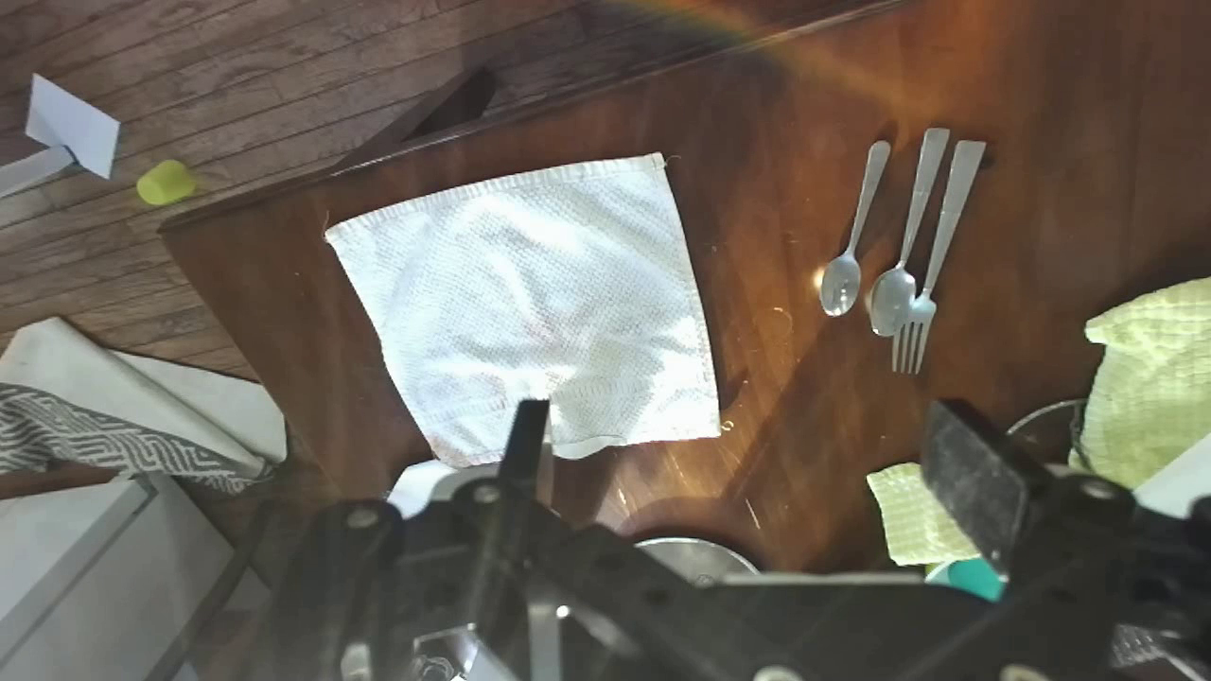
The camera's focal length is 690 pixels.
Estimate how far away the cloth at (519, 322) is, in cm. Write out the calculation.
Physical size ≈ 29.2 cm
Edges: (381, 348), (696, 290)
Apparent size = √((696 − 381)² + (348 − 290)²) = 320 px
Distance from the camera = focal length × physical size / apparent size = 690 × 29.2 / 320 = 63.0 cm
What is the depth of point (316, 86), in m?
1.338
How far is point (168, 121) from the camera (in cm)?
142.3
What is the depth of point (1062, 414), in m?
0.586
